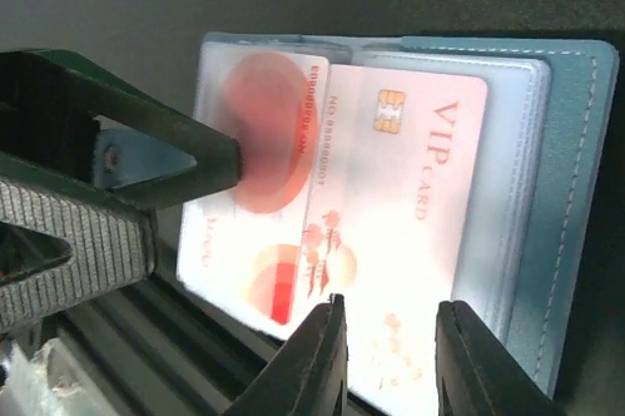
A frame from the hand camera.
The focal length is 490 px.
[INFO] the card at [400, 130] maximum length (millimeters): 87
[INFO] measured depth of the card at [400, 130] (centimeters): 13
